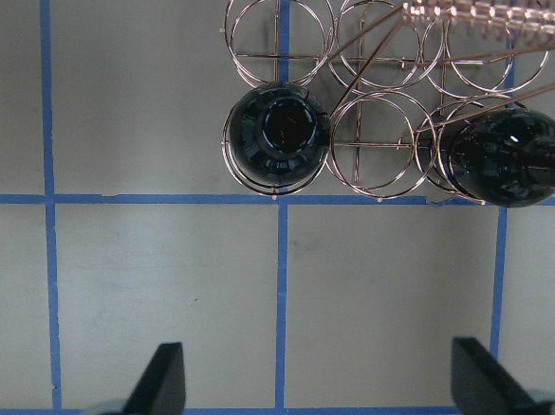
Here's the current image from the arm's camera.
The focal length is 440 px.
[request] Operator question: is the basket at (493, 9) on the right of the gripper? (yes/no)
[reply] Yes
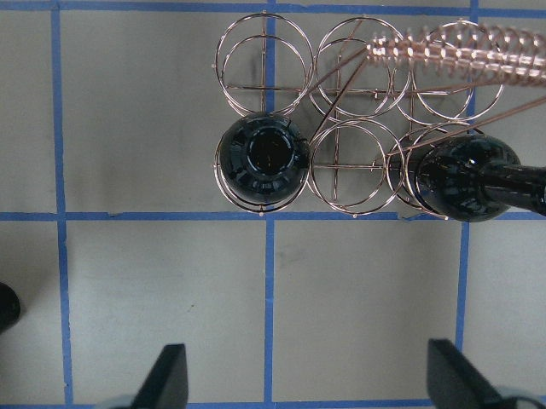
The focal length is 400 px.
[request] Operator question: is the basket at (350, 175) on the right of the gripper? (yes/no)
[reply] Yes
